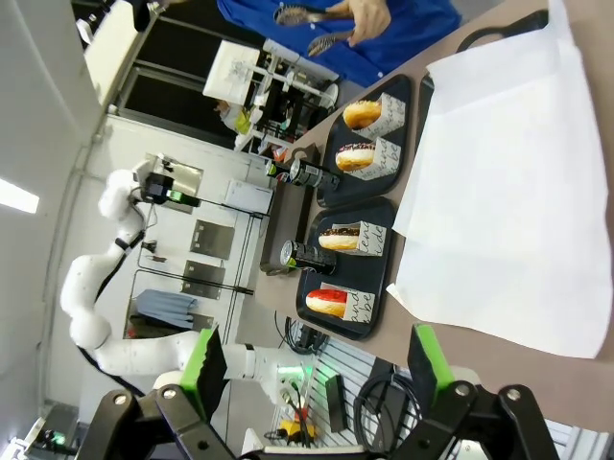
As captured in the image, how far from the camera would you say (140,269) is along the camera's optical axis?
3879 mm

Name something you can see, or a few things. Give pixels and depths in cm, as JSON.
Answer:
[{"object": "white paper", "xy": [498, 220], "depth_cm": 37.4}]

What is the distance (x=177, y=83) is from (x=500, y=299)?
483.1 cm

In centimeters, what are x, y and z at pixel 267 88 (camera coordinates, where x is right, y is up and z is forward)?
(-43.1, 157.6, 345.2)

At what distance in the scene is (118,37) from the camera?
3393mm

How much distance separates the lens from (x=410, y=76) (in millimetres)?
639

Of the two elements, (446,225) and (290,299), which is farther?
(290,299)

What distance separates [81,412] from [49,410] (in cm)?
43.2

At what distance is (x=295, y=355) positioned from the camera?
1067mm

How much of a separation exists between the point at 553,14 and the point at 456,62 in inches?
7.72

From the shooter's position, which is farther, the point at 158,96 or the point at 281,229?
the point at 158,96

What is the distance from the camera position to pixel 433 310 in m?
0.421

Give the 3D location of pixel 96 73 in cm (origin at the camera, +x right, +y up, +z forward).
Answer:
(-251.7, 195.0, 327.7)

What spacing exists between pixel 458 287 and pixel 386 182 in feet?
0.941

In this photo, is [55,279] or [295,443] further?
[55,279]

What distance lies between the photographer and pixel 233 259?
14.334 ft

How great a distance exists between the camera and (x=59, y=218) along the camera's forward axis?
3.294 m

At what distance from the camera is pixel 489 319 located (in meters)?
0.349
